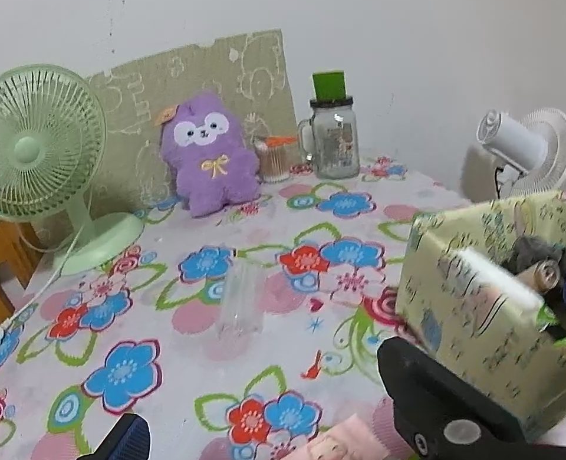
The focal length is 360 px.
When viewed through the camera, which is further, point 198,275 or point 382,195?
point 382,195

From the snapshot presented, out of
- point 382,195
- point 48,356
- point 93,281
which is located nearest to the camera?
point 48,356

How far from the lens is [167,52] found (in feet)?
1.915

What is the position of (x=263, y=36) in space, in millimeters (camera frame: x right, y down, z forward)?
(-36, -373, 622)

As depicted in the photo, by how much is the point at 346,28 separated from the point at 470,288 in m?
0.647

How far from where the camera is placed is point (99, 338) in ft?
1.136

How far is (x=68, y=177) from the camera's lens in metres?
0.423

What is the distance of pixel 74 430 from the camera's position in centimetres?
23.9

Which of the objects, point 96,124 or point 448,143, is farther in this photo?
point 448,143

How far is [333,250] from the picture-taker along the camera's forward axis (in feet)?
1.377

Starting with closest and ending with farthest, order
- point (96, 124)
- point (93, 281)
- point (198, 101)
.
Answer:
1. point (96, 124)
2. point (93, 281)
3. point (198, 101)

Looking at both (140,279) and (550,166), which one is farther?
(550,166)

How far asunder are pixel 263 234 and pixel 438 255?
0.292 meters

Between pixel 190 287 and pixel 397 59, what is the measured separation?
646 millimetres

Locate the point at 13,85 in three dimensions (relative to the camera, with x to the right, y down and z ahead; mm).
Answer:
(-330, -210, 341)

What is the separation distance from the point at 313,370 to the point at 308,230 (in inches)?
9.27

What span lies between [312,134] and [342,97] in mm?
85

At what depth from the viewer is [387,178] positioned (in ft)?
1.984

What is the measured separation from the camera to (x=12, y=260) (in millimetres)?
572

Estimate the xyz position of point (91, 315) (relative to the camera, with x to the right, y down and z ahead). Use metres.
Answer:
(-0.233, 0.092, 0.389)

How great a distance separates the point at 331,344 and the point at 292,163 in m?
0.481

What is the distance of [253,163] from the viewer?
60.2cm

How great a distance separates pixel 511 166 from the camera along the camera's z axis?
71.7 centimetres
